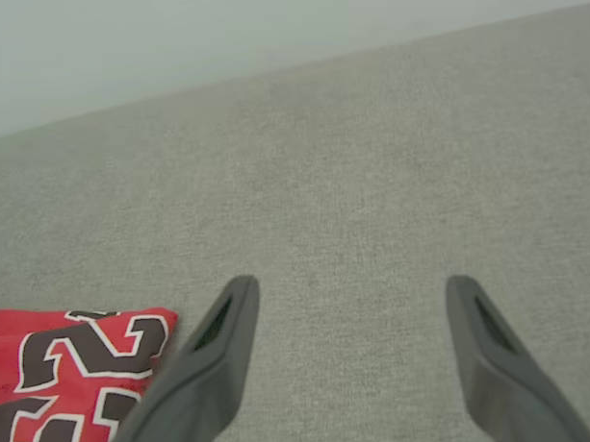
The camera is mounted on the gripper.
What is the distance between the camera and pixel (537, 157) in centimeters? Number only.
27.7
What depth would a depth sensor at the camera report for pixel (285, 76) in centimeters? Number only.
46.6
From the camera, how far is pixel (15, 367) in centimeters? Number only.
25.0
